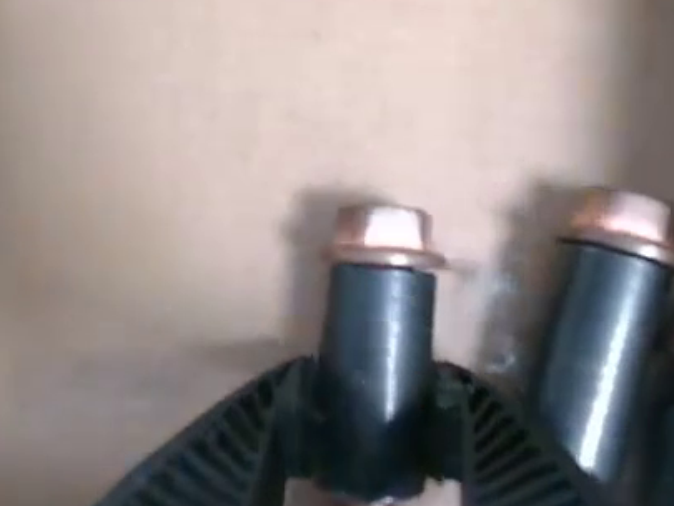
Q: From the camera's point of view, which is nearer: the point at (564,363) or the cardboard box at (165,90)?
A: point at (564,363)
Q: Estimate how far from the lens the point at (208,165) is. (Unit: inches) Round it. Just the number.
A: 5
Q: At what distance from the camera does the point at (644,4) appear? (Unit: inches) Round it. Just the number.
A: 5
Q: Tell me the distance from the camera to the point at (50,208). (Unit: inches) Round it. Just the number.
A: 6
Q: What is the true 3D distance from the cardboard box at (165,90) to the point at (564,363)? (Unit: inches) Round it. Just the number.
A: 3
